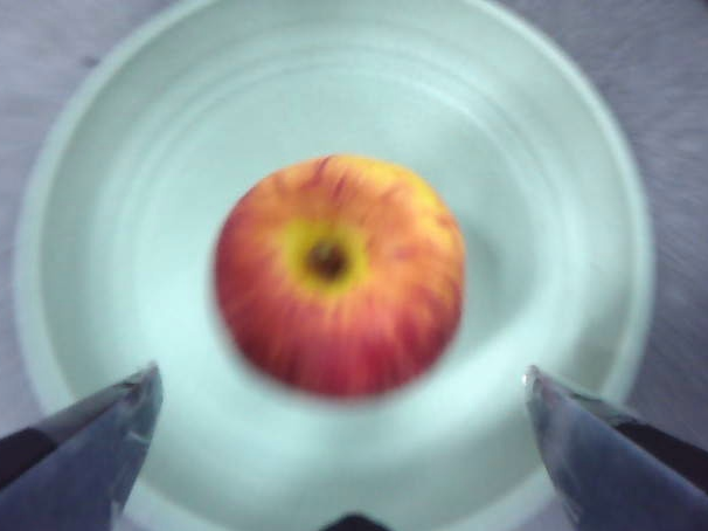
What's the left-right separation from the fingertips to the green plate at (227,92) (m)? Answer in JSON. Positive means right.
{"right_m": -0.046}

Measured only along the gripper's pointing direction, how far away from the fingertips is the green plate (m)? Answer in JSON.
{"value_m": 0.103}

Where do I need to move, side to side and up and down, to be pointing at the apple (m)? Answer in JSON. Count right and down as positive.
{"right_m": -0.002, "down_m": -0.032}

